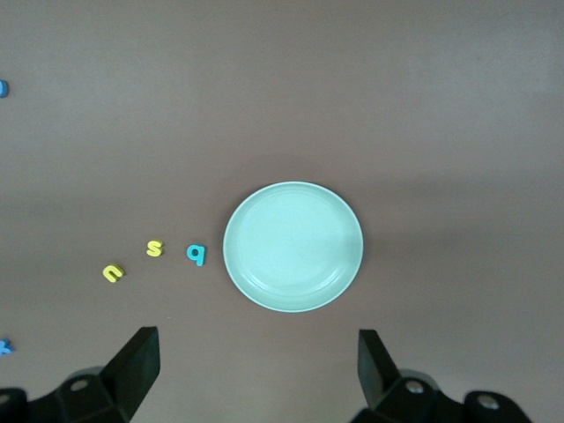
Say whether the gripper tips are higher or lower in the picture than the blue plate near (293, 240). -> Lower
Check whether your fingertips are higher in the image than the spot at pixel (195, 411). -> Yes
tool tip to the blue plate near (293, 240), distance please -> About 34.2cm
